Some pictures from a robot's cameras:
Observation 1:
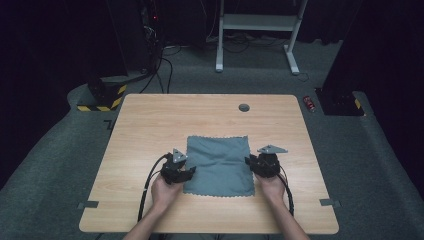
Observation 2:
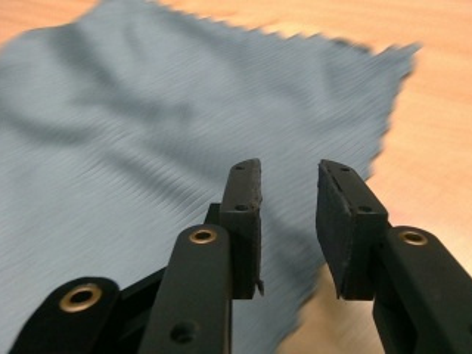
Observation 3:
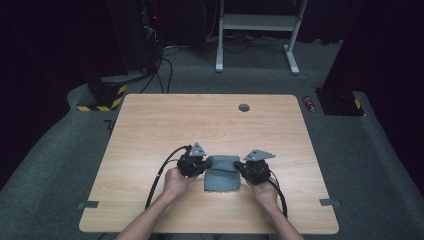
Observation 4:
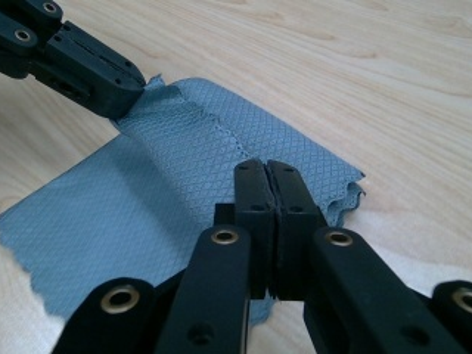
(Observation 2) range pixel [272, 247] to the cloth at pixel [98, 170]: 96 millimeters
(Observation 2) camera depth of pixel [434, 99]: 145 millimeters
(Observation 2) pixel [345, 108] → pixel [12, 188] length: 171 millimeters
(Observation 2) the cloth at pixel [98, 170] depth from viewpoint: 164 millimeters
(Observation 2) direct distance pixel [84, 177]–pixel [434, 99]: 174 millimeters
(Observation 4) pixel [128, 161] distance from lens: 177 millimeters
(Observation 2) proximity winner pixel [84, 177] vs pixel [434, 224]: pixel [434, 224]
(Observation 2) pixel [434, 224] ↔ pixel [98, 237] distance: 136 millimeters
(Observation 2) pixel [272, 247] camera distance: 123 millimeters
